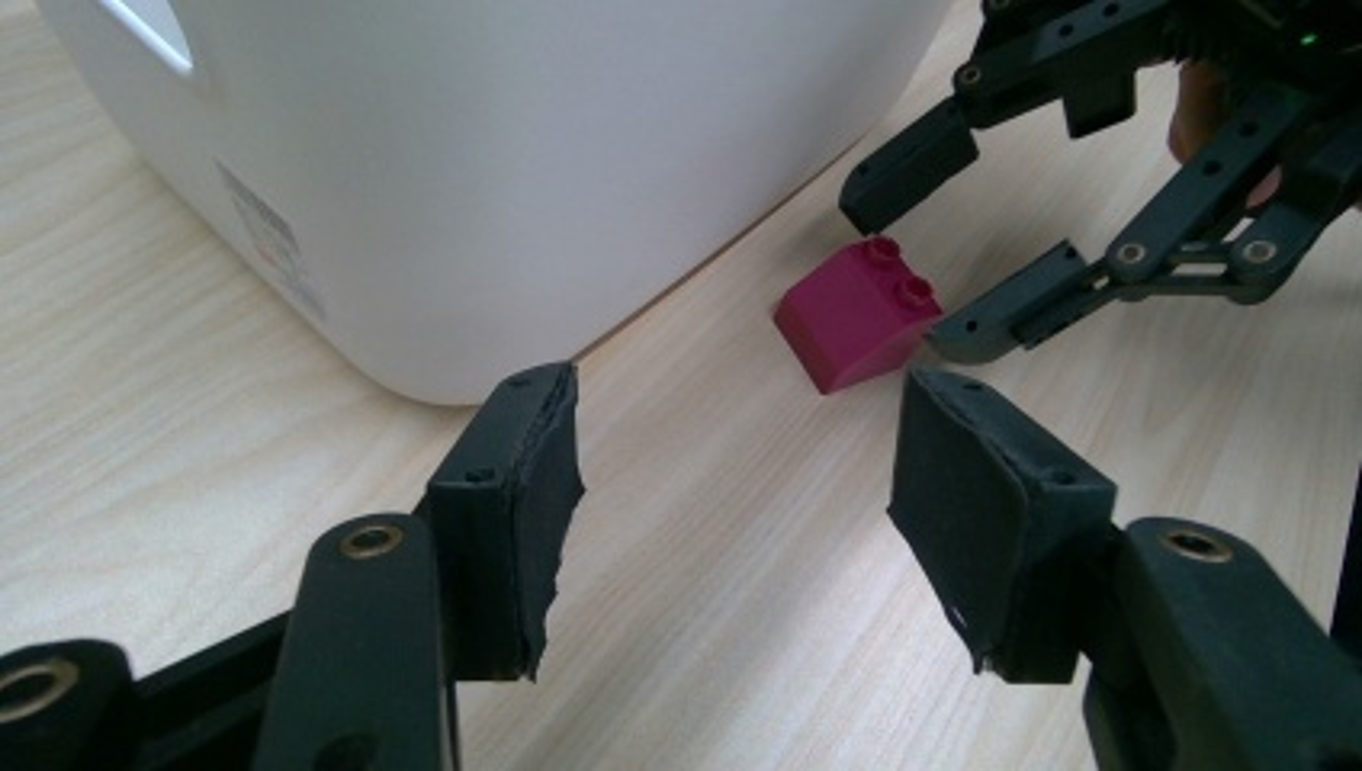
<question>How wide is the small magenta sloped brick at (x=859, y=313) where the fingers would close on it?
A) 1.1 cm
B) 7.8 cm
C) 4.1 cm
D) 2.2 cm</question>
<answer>C</answer>
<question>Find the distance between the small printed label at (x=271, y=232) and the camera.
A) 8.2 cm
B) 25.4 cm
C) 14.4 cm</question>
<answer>C</answer>
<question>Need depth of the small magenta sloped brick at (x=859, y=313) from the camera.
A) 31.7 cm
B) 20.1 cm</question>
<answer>B</answer>
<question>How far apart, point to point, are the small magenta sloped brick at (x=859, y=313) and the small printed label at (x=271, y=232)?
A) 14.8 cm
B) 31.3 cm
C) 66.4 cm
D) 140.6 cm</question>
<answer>A</answer>
